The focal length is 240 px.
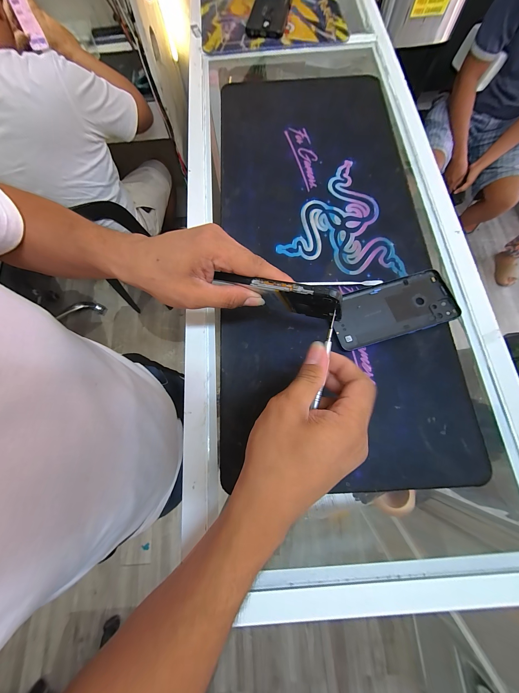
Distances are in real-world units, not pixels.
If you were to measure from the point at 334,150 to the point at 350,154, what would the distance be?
0.086 feet

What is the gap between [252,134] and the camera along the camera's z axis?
406mm

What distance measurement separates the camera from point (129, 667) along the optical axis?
161 mm

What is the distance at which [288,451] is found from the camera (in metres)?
0.16

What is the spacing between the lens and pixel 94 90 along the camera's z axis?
0.66m

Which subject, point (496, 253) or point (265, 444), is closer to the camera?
point (265, 444)

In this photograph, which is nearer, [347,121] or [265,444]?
[265,444]

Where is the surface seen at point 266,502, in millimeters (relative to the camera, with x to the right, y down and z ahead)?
(5, 100, 153)

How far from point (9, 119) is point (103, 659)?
3.343 feet

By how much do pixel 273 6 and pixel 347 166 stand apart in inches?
17.63

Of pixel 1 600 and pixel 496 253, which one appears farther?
pixel 496 253

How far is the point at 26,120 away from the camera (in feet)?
1.96

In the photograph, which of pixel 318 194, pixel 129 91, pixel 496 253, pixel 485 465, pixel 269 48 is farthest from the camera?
pixel 496 253

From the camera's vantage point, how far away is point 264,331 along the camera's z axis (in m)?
0.31

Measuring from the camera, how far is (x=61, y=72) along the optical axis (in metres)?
0.59

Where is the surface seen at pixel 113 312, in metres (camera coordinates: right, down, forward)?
(-0.881, -0.205, 1.440)

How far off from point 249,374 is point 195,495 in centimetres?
14.4

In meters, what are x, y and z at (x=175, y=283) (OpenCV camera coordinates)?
(-0.074, -0.056, 0.209)

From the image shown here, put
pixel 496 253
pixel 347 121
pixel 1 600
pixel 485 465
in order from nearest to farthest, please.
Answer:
1. pixel 1 600
2. pixel 485 465
3. pixel 347 121
4. pixel 496 253

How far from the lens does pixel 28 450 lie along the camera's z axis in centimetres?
16.4

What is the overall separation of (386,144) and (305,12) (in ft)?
1.31

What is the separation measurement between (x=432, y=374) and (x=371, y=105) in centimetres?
48.8

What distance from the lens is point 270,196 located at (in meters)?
0.38
